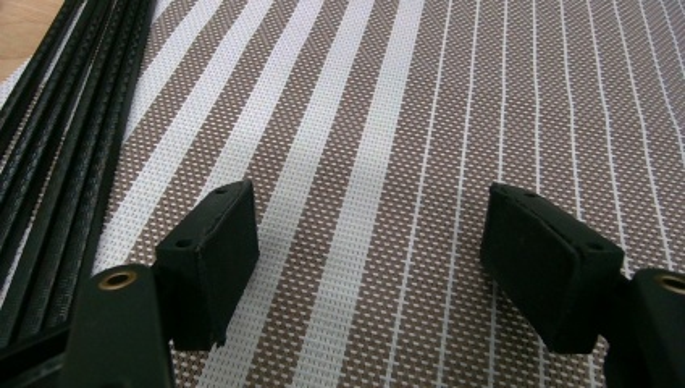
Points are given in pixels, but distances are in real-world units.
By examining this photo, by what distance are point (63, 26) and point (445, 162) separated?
0.169m

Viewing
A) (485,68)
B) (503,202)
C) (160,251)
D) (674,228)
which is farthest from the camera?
(485,68)

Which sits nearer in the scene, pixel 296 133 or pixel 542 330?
pixel 542 330

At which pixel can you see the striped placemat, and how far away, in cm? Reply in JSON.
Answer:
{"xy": [453, 122], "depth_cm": 13.0}

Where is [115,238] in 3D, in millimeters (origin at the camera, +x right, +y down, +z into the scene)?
(-69, 14, 106)

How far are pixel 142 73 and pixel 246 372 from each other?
119 millimetres

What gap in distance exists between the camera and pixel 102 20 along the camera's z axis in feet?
0.497

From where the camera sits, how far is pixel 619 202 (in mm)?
116

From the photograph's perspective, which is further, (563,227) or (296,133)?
(296,133)

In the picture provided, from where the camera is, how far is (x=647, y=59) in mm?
150

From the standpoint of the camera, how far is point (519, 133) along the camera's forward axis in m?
0.129

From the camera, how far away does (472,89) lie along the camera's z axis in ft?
0.454

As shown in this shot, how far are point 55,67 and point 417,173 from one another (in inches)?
5.72

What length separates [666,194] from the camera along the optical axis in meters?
0.118

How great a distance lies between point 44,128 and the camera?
123 mm

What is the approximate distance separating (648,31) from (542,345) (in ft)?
0.516

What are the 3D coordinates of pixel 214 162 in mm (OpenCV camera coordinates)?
(-43, -11, 120)

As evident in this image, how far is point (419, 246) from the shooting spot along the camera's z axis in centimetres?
10.7
